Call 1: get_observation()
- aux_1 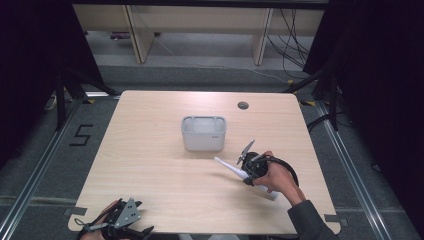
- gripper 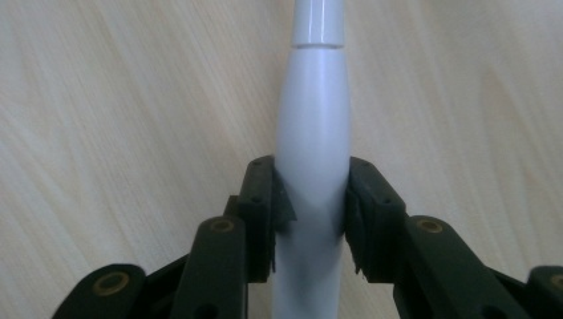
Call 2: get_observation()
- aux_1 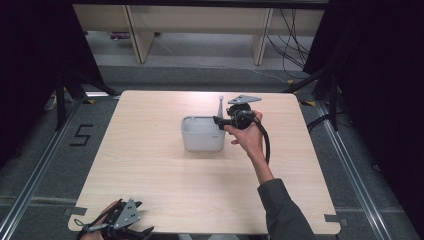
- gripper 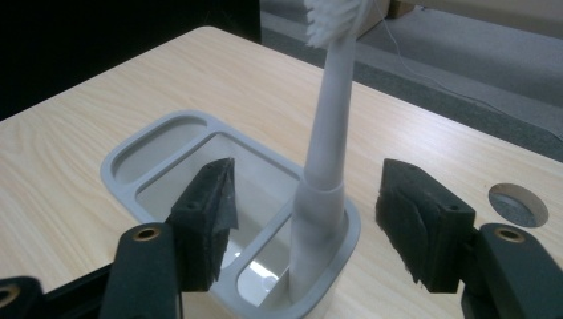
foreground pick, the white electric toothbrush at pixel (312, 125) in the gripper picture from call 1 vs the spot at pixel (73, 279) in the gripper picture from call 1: The white electric toothbrush at pixel (312, 125) in the gripper picture from call 1.
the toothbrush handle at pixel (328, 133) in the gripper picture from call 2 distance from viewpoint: 0.095 m.
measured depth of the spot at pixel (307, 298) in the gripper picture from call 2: 0.120 m.
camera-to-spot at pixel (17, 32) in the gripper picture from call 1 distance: 0.130 m.
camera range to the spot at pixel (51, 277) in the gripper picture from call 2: 0.244 m.
